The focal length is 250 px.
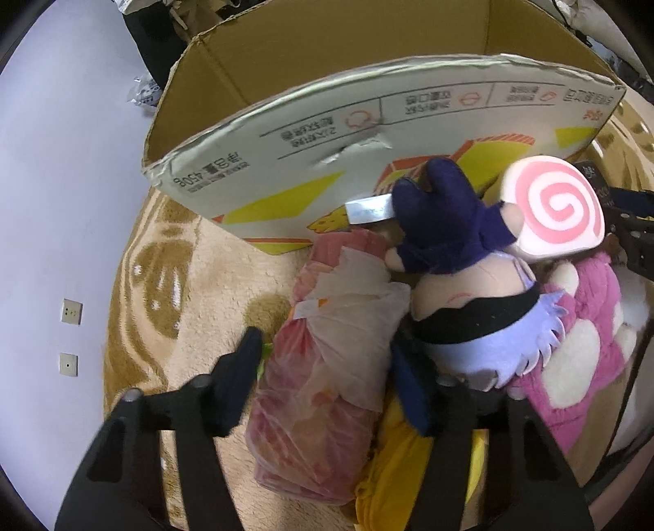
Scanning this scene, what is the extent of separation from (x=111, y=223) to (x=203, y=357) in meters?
0.975

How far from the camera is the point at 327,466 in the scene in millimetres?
70

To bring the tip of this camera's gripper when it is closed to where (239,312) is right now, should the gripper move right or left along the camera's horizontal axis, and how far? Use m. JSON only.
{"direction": "left", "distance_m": 0.059}

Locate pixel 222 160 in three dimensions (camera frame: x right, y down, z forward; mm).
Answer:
(-32, -34, 71)

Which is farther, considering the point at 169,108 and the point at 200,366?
the point at 200,366

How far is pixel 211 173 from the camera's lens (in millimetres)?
75

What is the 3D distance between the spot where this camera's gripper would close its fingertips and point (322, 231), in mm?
58

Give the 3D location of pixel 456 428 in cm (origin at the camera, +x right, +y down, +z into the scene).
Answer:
(3.7, 4.5, 5.2)

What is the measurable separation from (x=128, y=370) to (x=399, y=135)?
0.312m

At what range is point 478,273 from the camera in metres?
0.090

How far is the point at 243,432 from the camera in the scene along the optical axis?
13.6cm

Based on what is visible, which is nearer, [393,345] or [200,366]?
[393,345]

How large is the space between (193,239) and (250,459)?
18.6 cm

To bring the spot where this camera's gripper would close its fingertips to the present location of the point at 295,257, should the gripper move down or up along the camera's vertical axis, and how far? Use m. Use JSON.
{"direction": "up", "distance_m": 0.041}

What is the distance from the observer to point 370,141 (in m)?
0.078

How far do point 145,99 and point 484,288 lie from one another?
116.1cm

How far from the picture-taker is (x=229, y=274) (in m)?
0.178

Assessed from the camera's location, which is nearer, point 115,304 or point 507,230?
point 507,230

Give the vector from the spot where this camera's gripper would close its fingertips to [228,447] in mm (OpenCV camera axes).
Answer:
(-67, 93, 4)

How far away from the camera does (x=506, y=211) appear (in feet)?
0.248

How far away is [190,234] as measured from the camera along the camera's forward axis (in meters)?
0.210

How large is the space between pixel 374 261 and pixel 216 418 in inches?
3.71

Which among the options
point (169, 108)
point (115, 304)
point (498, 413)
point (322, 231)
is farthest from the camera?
point (115, 304)

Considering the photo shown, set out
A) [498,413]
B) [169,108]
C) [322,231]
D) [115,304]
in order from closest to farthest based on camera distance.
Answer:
1. [498,413]
2. [169,108]
3. [322,231]
4. [115,304]

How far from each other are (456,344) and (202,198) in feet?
0.391

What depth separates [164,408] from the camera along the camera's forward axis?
0.061 meters

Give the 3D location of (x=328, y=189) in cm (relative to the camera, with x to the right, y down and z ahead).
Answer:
(0.2, -3.3, 10.4)
